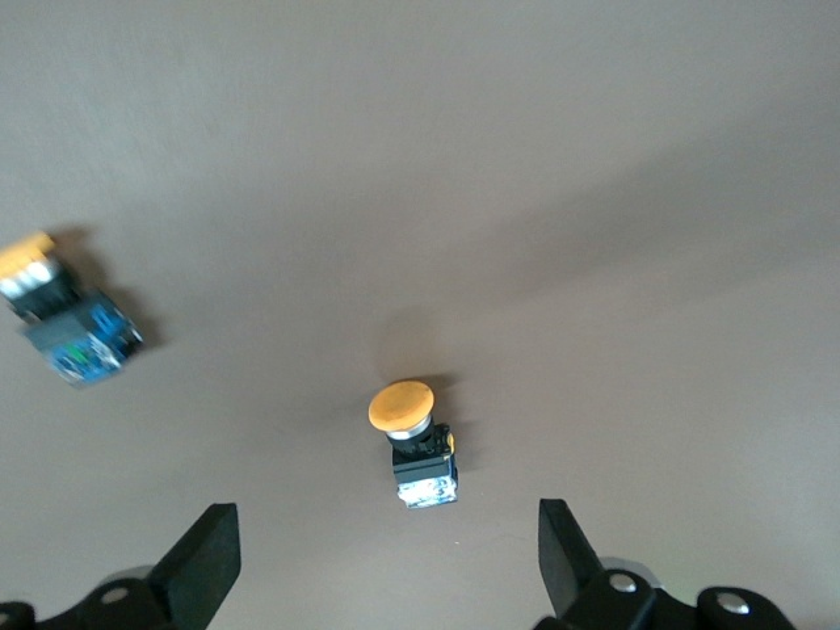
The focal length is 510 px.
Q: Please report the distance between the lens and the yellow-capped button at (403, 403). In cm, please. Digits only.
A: 28.9
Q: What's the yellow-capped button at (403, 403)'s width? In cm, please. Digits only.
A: 3.6
